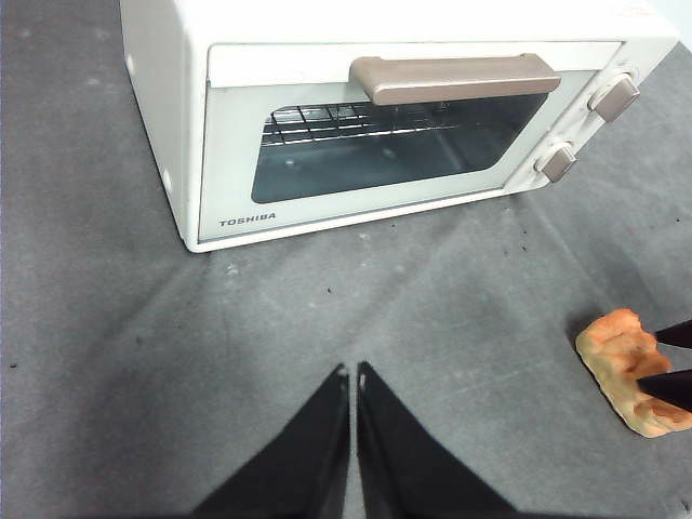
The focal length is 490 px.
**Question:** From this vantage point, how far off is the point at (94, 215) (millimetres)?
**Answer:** roughly 376 mm

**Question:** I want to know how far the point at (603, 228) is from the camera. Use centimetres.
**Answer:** roughly 55 cm

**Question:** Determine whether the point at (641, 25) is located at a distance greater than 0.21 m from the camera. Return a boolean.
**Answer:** true

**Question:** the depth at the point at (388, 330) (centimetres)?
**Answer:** roughly 40 cm

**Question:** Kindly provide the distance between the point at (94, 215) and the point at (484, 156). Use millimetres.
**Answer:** roughly 325 mm

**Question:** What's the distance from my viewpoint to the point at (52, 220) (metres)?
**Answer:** roughly 0.36 m

